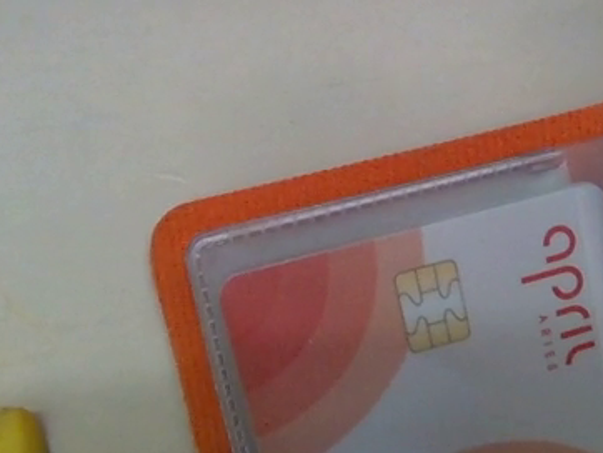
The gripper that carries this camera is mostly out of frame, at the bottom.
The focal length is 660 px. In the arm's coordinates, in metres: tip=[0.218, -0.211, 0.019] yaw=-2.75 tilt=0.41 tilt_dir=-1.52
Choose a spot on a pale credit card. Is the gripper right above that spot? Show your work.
Pale credit card: at (430, 370)
Going straight down, the gripper lands at: (363, 430)
Offset right in the image ≈ 0.010 m
Offset up in the image ≈ 0.009 m
Image right, in the arm's axes = (cos(yaw), sin(yaw)) = (cos(-2.75), sin(-2.75)) = (-0.924, -0.382)
Image up, in the arm's axes = (-sin(yaw), cos(yaw)) = (0.382, -0.924)
Move = offset right · image right + offset up · image up = 0.010 · (-0.924, -0.382) + 0.009 · (0.382, -0.924) = (-0.006, -0.012) m
Target = tip + move = (0.218, -0.211) + (-0.006, -0.012) = (0.212, -0.223) m
Length of the move = √((-0.006)² + (-0.012)²) = 0.013 m
Lined up (within 0.02 m)? 0.013 < 0.02, so yes
